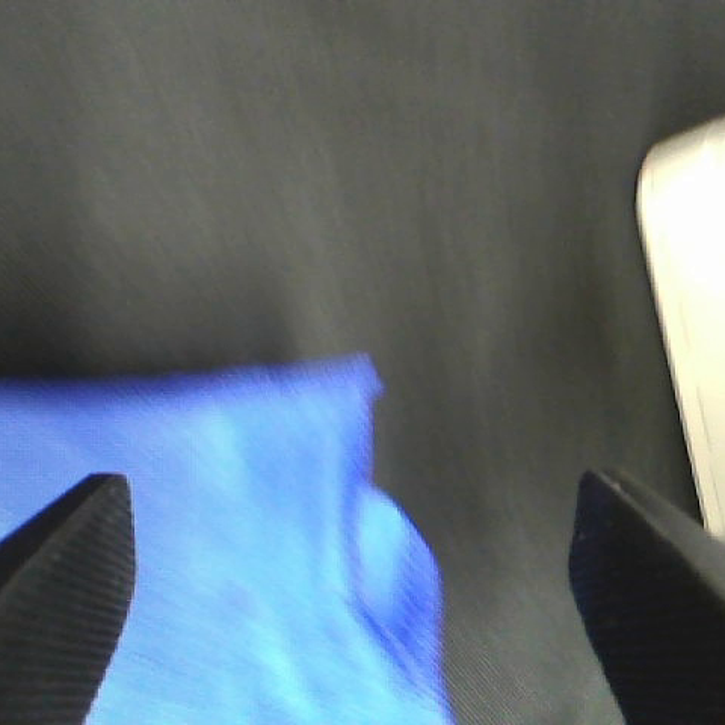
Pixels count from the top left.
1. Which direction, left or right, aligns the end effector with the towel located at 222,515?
Left, no doubt.
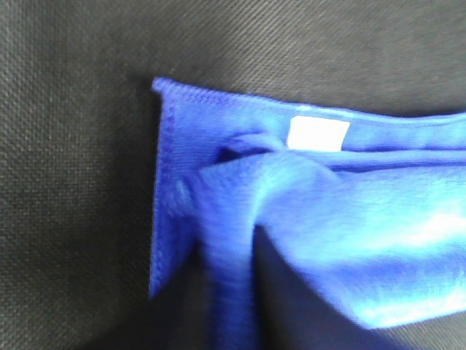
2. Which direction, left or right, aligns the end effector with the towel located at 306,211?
Right, no doubt.
